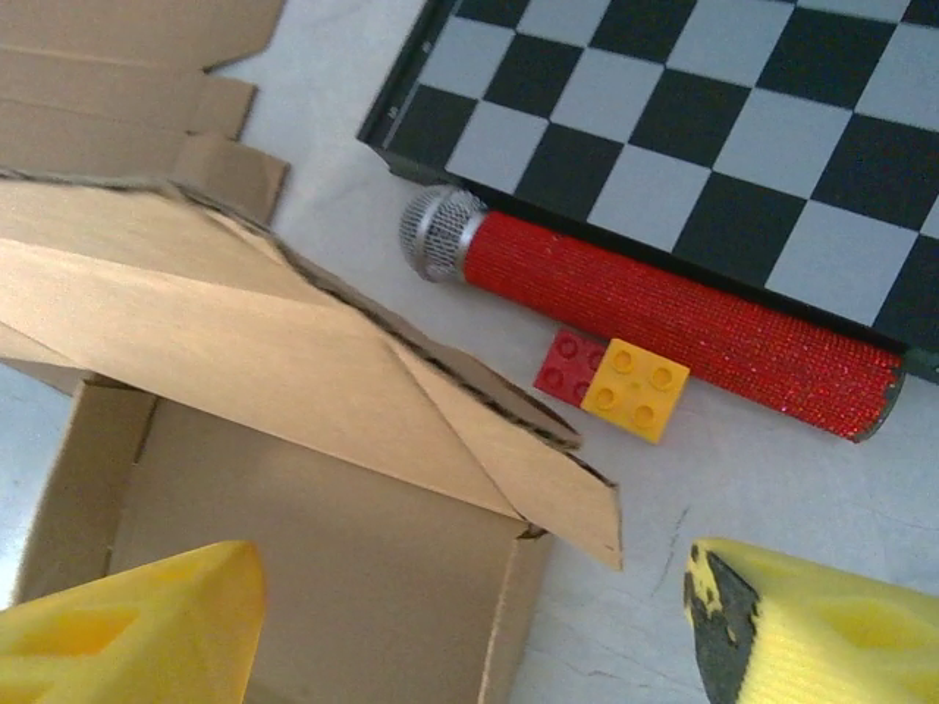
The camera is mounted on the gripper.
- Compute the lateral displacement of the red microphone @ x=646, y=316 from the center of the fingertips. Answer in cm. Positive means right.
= 7.6
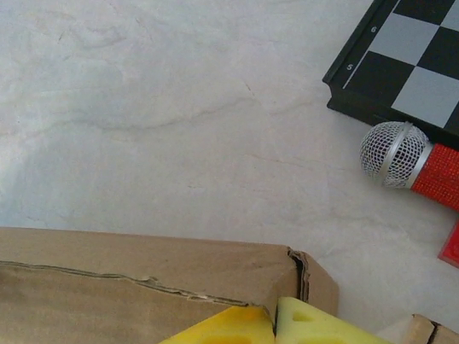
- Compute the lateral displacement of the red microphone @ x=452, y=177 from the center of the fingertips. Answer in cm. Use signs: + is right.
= 12.2
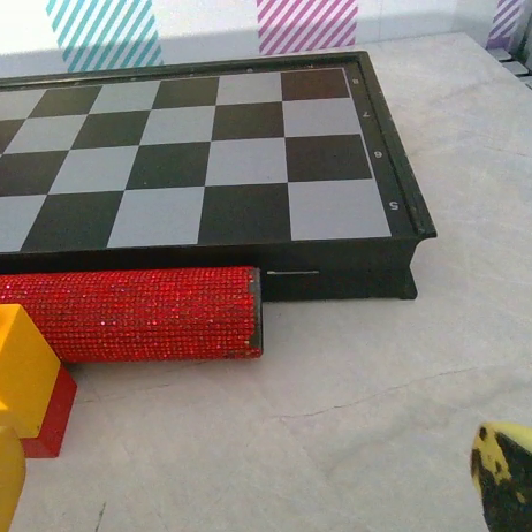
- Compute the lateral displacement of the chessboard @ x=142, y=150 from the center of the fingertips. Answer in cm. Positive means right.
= -5.5
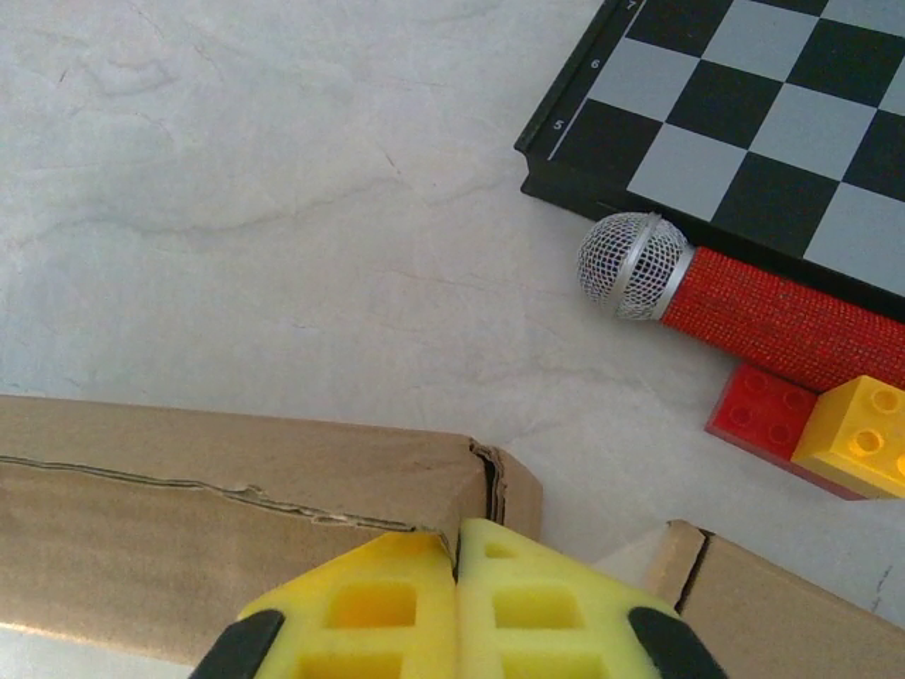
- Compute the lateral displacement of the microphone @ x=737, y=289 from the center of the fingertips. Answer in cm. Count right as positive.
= 12.1
